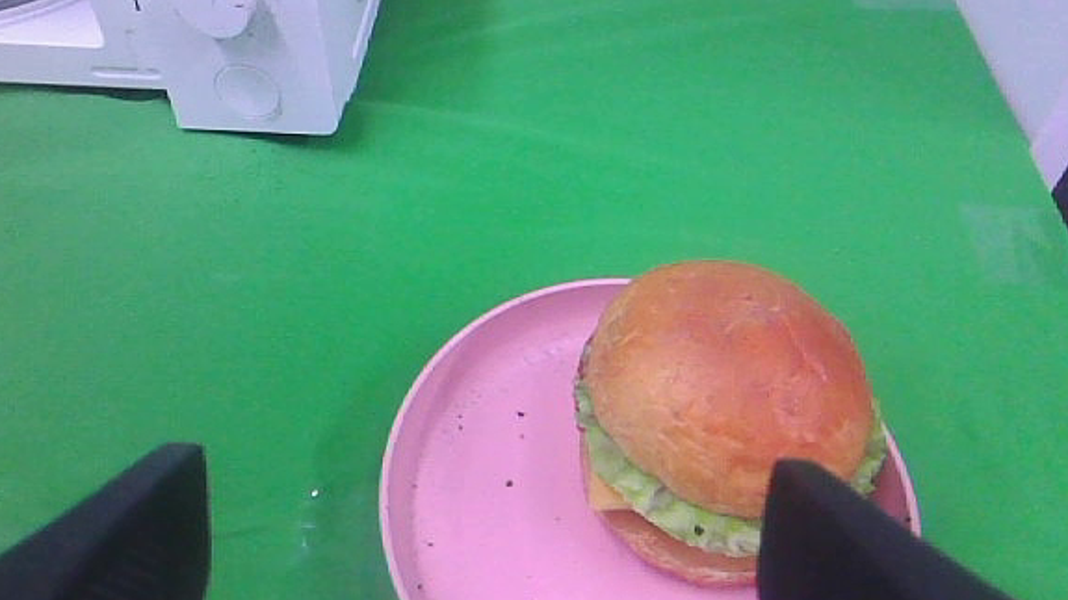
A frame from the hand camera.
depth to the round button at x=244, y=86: 50.1 cm
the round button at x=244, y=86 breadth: 3.3 cm
